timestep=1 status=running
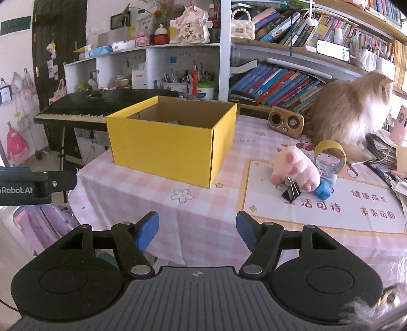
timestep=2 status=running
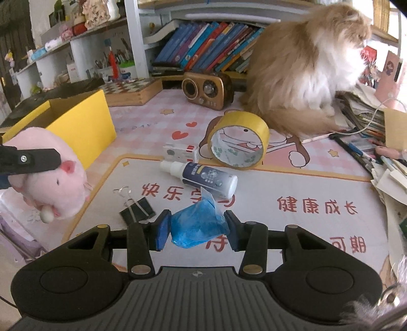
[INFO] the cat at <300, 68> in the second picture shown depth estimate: 12.4 inches
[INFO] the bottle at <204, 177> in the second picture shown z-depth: 9.7 inches
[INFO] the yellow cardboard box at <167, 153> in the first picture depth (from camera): 13.6 inches
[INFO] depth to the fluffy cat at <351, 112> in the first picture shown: 17.8 inches
